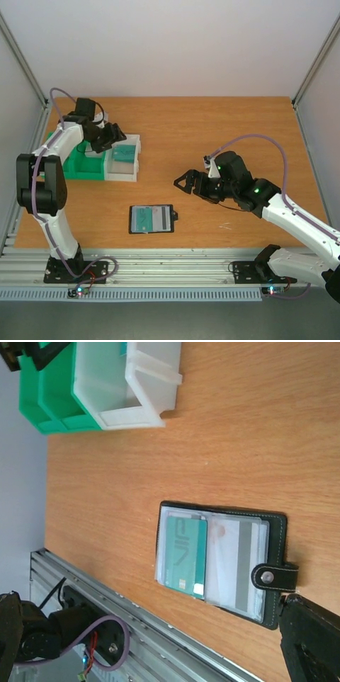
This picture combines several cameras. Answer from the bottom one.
For this image, determine the depth of the card holder at 275,527. In cm, please. 24.9
Give me the range from the camera to the teal credit card at 182,554. In cm, please. 31.5
Range to the surface at 93,364, in cm? 35.1
Does the surface at 251,494 or the surface at 27,617 sit farther from the camera? surface at 27,617
From where the camera is, is the surface at 128,374 the more distant one compared to the surface at 282,620? Reply YES or NO. YES
